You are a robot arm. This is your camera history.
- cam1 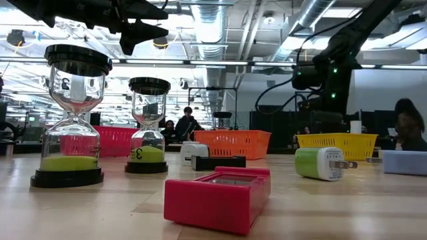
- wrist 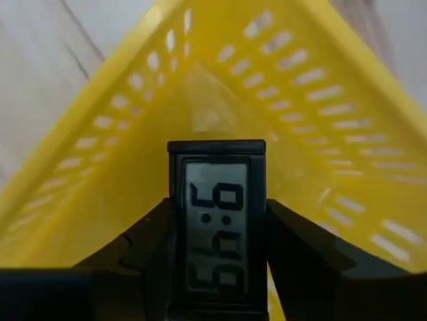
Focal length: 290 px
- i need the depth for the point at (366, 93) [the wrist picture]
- 8.0 centimetres
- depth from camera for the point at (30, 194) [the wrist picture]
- 6.4 centimetres
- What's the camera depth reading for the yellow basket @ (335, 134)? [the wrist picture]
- 10.9 centimetres
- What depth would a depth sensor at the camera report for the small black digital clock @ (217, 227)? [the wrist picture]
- 9.4 centimetres
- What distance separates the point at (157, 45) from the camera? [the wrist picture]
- 7.0 centimetres
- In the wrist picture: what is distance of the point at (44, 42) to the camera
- 10.7 centimetres
